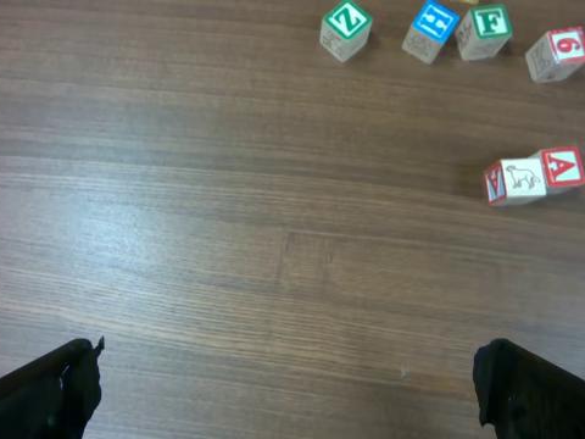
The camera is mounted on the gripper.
**Tell me the distance from the viewpoint to point x=321, y=418.**
Approximately 29 cm.

**distance point x=373, y=70 and point x=193, y=94**
Approximately 16 cm.

**Estimate the camera's range to point x=104, y=298.**
Approximately 31 cm.

**Find the real distance, not the image one, between point x=50, y=278 and point x=321, y=418.**
Approximately 23 cm.

